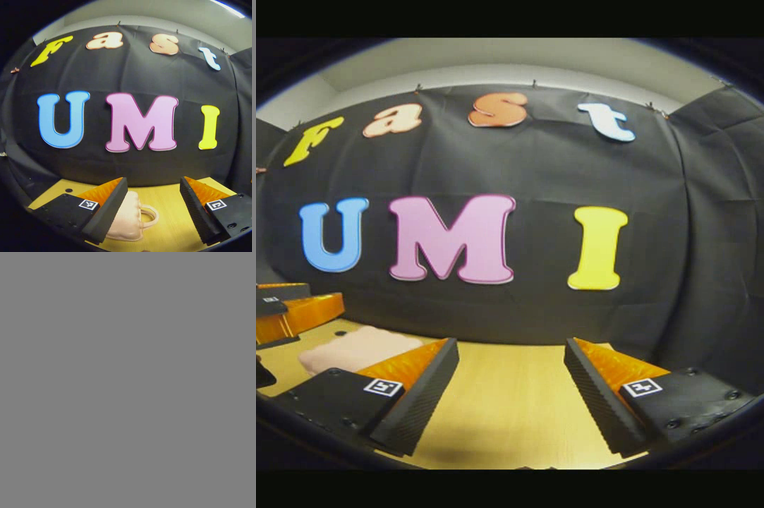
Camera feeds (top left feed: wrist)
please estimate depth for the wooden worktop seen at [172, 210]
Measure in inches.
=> 15.0 inches
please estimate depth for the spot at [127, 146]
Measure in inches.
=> 21.3 inches
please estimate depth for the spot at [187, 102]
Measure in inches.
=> 20.8 inches
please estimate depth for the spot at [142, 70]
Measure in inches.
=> 20.1 inches
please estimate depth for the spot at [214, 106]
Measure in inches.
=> 21.0 inches
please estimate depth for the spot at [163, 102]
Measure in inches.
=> 20.3 inches
